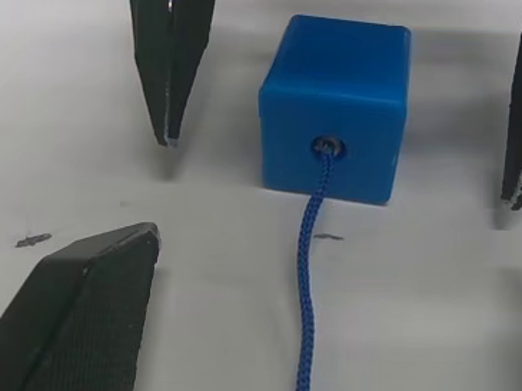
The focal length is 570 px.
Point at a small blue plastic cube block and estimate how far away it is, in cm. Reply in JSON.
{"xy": [336, 82], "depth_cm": 11.3}
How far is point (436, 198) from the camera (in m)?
0.13
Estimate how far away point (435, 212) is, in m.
0.12
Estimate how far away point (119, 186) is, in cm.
12.8
